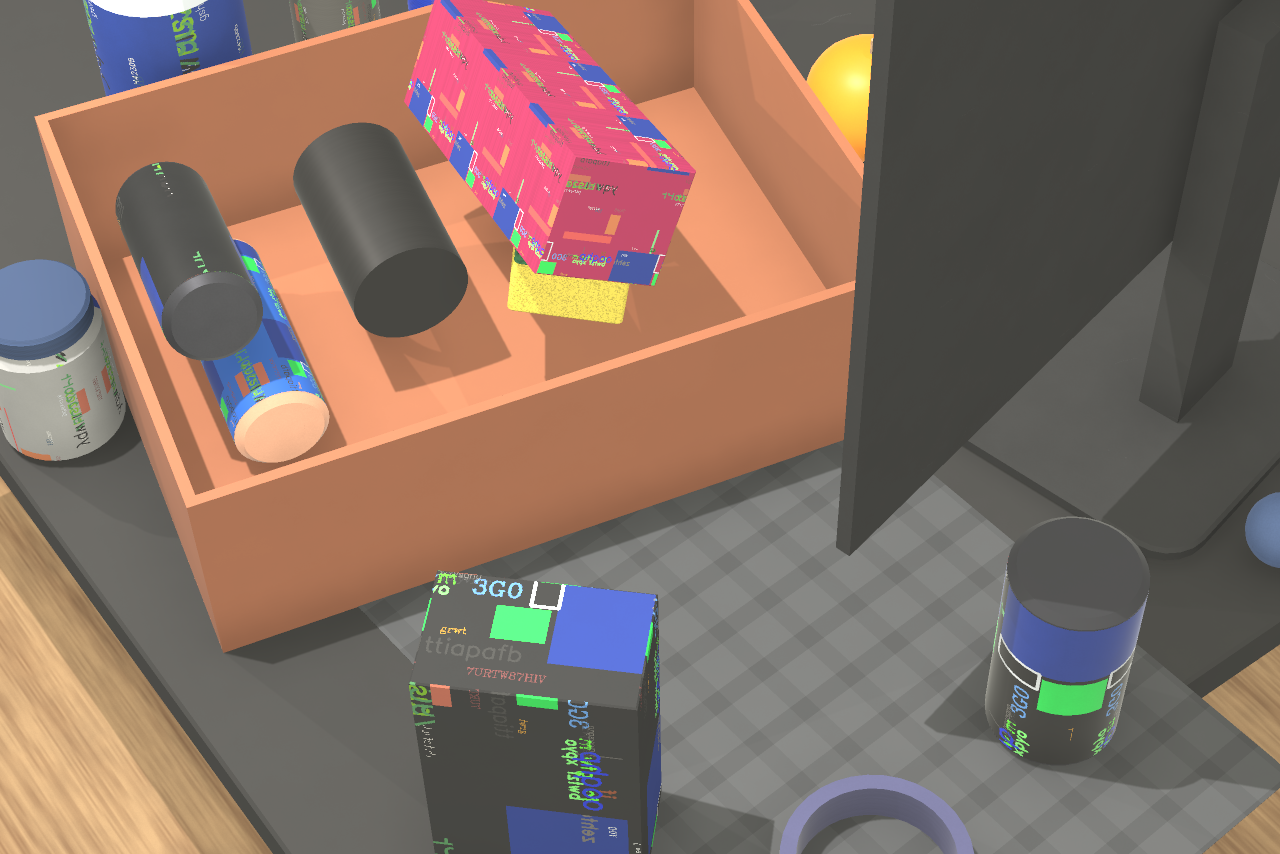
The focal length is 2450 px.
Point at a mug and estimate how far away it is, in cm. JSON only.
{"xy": [379, 230], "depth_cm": 131.3}
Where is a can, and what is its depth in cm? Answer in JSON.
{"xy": [188, 262], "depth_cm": 126.6}
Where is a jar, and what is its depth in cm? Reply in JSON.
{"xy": [55, 363], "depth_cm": 128.6}
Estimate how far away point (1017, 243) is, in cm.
109.3
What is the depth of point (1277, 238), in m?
1.442
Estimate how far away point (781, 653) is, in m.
1.255
